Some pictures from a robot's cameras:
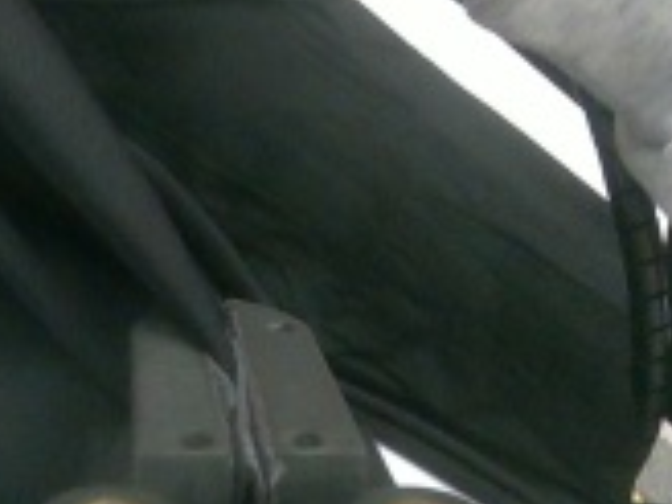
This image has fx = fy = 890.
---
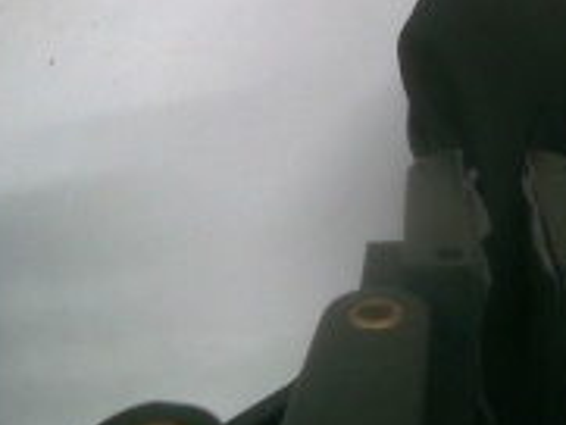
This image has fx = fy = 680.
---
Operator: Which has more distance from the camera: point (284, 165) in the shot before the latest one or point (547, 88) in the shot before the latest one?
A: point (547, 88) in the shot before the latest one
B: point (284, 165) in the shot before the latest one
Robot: A
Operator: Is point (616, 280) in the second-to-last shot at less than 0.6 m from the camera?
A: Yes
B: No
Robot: A
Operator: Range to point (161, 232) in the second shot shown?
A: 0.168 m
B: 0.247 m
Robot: A
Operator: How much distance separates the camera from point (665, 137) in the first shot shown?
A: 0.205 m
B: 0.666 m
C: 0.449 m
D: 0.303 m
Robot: A
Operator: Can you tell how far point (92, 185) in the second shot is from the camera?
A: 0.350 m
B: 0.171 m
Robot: B
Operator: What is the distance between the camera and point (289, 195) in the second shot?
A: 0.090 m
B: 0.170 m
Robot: B
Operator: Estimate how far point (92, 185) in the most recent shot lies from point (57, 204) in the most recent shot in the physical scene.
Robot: 0.008 m.
